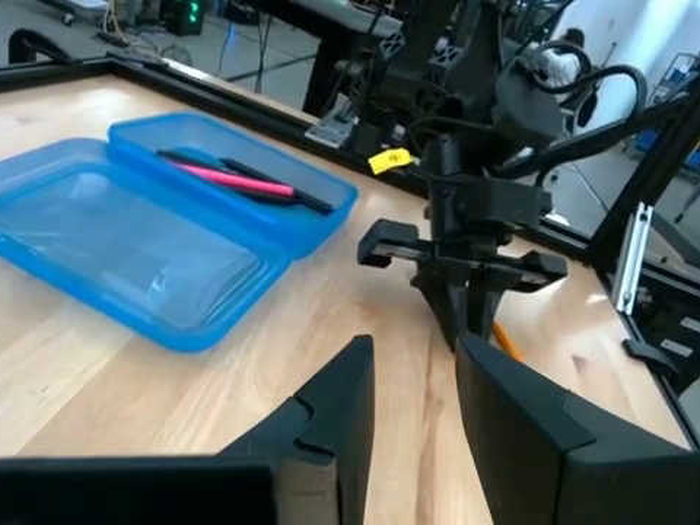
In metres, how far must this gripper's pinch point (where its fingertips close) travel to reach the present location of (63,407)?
0.210

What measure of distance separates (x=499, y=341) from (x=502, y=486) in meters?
0.354

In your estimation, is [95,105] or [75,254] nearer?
[75,254]

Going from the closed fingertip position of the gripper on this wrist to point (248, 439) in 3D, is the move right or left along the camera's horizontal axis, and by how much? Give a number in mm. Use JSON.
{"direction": "left", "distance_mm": 28}

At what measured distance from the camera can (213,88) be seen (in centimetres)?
71.0

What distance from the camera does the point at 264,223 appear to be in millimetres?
391

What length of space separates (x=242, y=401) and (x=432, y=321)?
0.624ft

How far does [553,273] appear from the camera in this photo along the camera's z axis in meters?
0.404

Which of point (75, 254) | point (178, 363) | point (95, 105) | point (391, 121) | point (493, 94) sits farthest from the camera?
point (391, 121)

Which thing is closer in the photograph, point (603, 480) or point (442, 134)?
point (603, 480)

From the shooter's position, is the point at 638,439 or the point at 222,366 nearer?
the point at 638,439

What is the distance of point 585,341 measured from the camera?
46.4cm

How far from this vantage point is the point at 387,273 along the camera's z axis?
1.492 ft

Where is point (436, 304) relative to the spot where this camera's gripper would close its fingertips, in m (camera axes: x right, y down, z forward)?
(0.058, 0.014, 0.282)

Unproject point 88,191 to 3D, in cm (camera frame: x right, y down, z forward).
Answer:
(-21.2, -5.7, 39.0)

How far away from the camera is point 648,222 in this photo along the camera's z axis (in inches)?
23.09

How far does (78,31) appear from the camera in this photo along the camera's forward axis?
357.3 cm

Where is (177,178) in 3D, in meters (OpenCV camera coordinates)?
(-0.145, -0.071, 0.404)

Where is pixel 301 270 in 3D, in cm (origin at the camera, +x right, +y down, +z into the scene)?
(-4.2, 0.7, 41.0)

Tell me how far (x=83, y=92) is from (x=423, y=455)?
57.5cm

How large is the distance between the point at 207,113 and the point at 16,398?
51.4 cm

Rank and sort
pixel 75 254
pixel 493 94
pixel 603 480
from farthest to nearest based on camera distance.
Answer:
pixel 493 94
pixel 75 254
pixel 603 480

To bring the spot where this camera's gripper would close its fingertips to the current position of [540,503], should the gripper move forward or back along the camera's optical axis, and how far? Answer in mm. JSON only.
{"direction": "back", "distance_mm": 45}

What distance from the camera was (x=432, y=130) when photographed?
1.290 ft

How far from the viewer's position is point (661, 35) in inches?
172.99

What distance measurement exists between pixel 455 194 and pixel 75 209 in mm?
294

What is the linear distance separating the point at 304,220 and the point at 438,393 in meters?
0.224
